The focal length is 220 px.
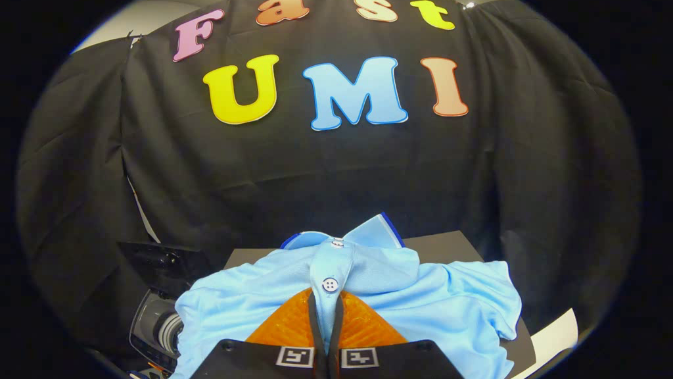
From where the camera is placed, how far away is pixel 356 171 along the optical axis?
2.681 ft

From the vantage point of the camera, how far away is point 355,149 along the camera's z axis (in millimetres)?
787

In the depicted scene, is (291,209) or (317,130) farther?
(291,209)

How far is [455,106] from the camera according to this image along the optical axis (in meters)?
0.72

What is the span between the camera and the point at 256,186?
0.82 metres

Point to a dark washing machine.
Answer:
(158,328)

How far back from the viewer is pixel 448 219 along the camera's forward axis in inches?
35.99

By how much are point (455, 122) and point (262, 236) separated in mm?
998

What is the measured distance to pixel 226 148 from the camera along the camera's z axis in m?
0.76

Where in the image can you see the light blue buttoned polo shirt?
(431,301)

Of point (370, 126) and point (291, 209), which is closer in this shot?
point (370, 126)

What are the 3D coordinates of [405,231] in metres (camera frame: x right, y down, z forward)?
(0.312, 0.212, 0.921)

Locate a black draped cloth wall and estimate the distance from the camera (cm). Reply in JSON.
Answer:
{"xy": [326, 176], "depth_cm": 82.5}

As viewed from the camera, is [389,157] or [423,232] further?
[423,232]

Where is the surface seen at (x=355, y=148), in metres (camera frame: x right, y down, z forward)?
(0.072, -0.176, 0.785)

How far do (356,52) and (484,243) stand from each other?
3.812 ft

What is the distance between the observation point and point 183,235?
80.5 centimetres

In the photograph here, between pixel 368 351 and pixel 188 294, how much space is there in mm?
219

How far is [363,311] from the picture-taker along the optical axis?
0.330ft

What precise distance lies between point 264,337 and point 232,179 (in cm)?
83.5
